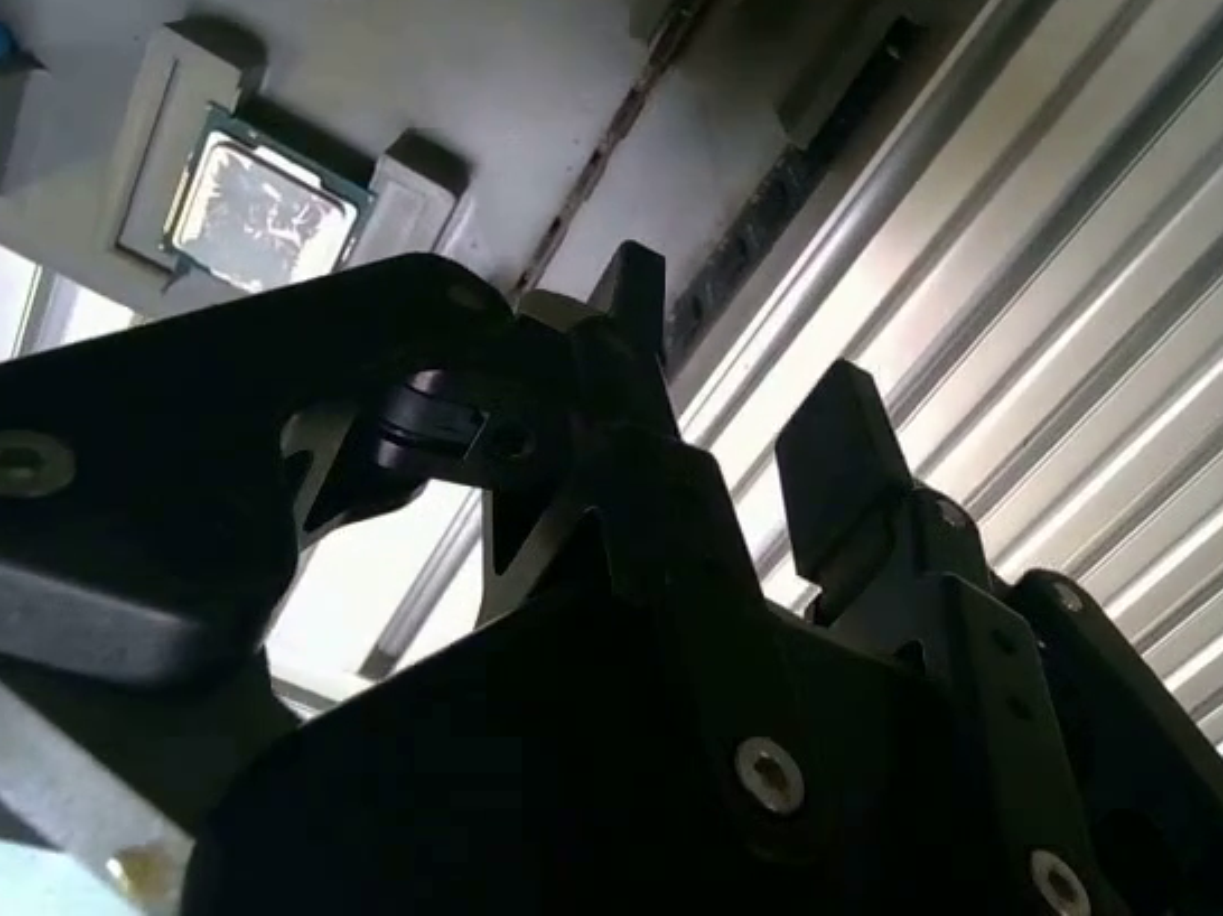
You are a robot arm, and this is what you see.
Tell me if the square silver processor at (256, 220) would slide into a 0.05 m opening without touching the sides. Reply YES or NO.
YES
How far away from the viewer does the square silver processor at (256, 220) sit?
~187 mm
